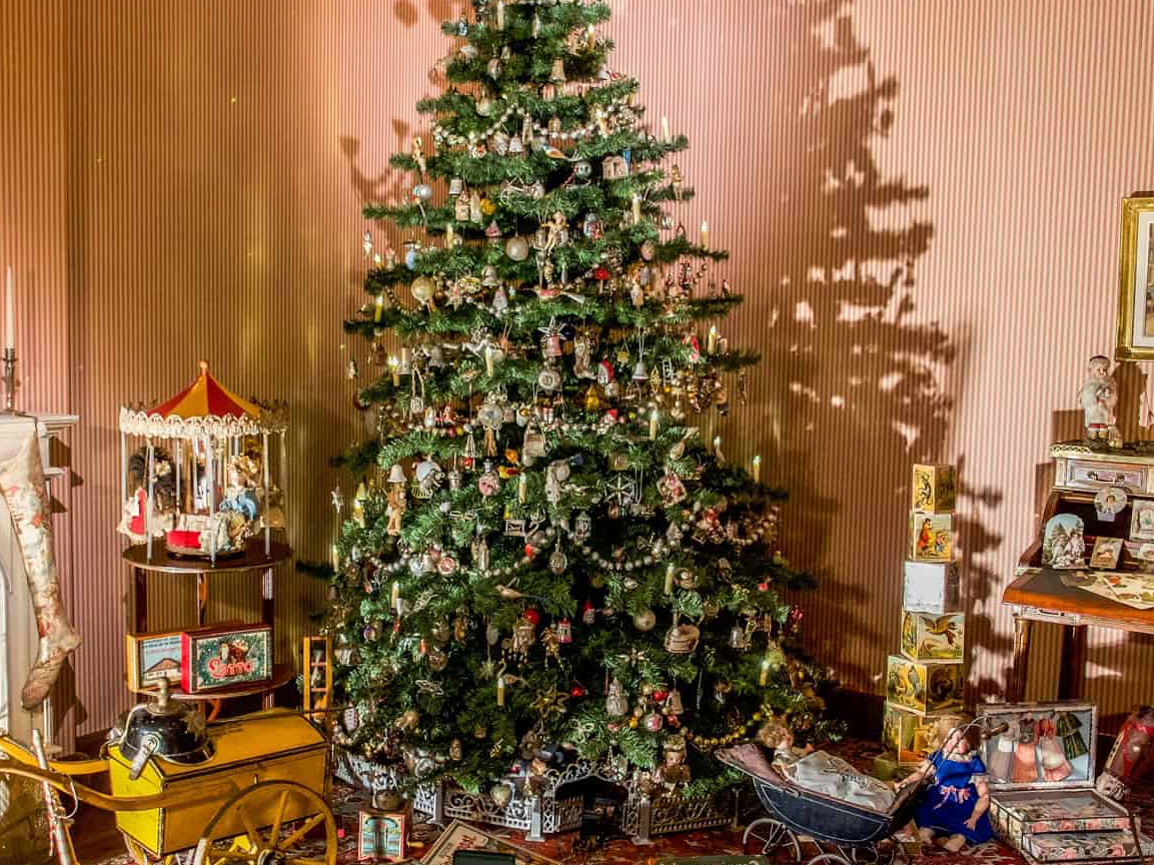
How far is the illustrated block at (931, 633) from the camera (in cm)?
581.2
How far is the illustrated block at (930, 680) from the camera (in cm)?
584.4
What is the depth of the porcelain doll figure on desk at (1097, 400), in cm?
571.1
